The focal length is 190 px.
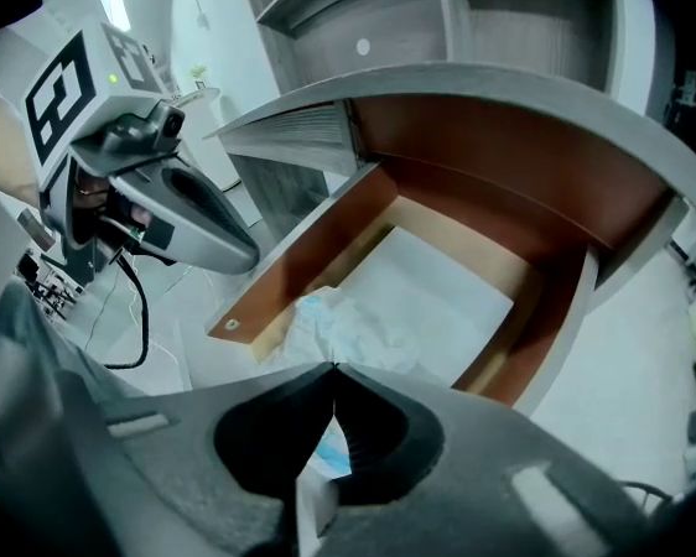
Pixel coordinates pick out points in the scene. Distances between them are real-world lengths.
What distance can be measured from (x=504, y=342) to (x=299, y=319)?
0.154m

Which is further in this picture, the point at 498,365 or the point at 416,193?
the point at 416,193

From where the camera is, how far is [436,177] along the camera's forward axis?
141 mm

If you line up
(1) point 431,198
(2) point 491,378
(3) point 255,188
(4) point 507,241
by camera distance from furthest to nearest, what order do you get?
1. (3) point 255,188
2. (1) point 431,198
3. (4) point 507,241
4. (2) point 491,378

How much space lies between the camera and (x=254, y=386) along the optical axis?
0.225 feet

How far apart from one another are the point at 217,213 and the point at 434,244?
0.185m

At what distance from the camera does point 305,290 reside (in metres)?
0.187

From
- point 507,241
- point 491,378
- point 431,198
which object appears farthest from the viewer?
point 431,198

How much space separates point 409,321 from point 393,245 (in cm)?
6.8

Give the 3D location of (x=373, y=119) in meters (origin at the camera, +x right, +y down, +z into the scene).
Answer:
(0.021, -0.123, 0.118)

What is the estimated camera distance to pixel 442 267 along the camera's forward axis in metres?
0.142

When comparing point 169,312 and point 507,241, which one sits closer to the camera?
point 507,241

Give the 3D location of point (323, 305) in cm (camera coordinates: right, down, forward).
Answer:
(-1.7, 1.9, 13.4)

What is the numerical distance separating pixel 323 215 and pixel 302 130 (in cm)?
11.7

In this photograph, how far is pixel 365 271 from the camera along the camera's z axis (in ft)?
0.530

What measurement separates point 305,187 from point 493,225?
2.748 feet

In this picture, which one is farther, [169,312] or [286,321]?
[169,312]

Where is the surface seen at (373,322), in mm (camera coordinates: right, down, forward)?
(19, 33, 139)

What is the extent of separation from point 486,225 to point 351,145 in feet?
0.447

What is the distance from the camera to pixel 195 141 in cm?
96.9

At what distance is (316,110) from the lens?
0.446ft

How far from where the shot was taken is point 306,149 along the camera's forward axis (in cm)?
19.0

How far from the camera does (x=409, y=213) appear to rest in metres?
0.187
